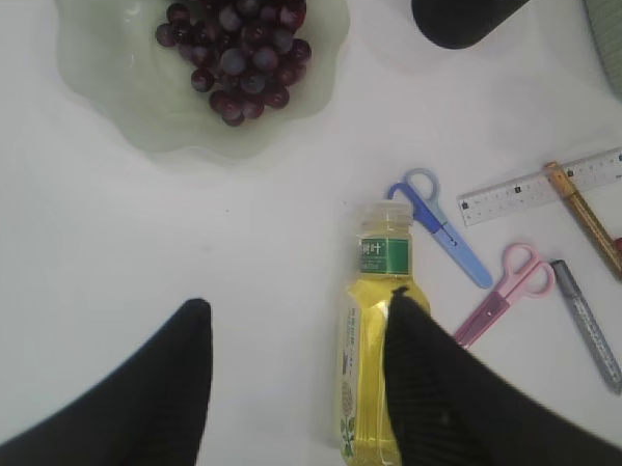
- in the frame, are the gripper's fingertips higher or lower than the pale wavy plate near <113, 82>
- lower
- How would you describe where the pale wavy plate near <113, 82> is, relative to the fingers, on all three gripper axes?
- 141 mm to the left; 15 mm up; 303 mm forward
